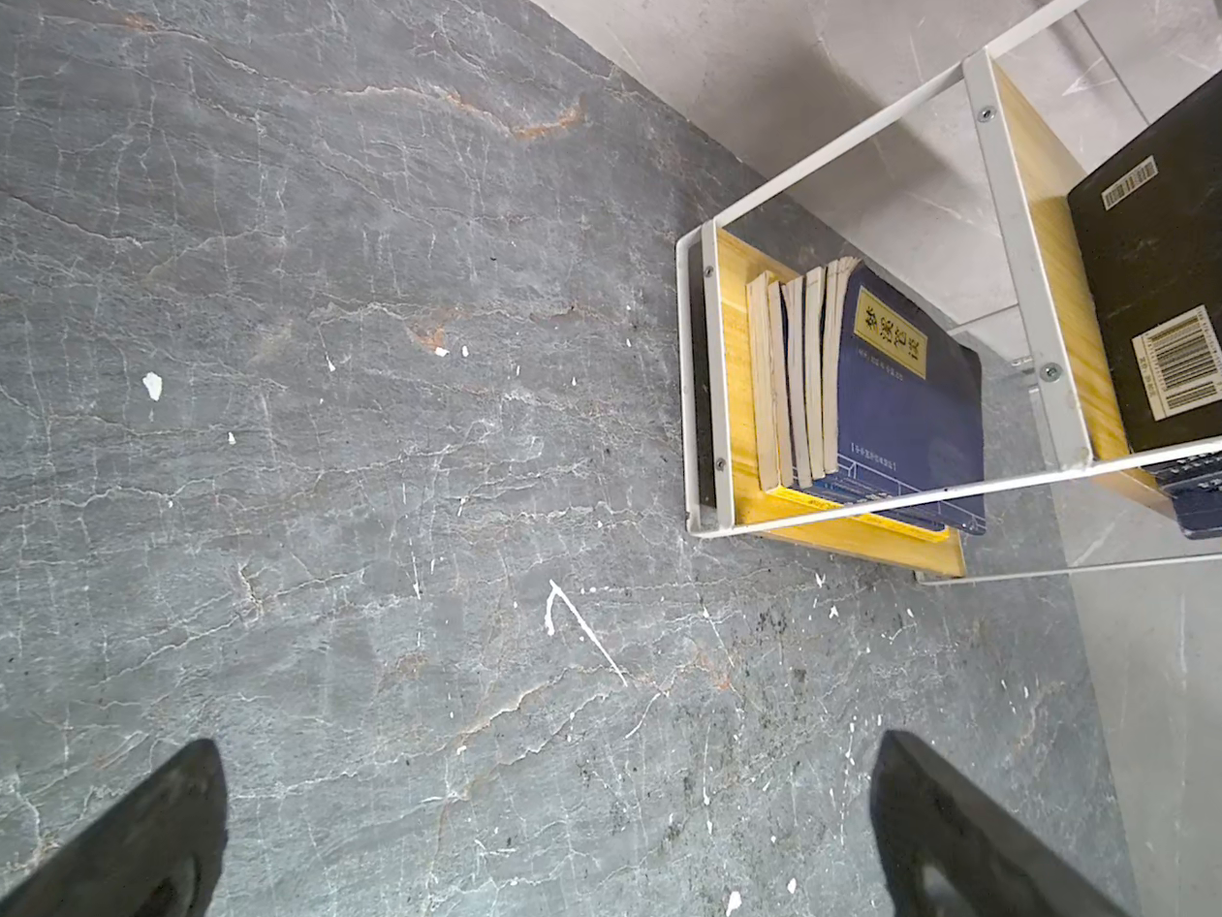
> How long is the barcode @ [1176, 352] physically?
I'd say 3.7 cm.
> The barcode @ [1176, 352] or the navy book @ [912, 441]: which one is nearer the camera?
The barcode, I think.
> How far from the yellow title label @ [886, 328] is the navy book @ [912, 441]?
roughly 7.2 cm
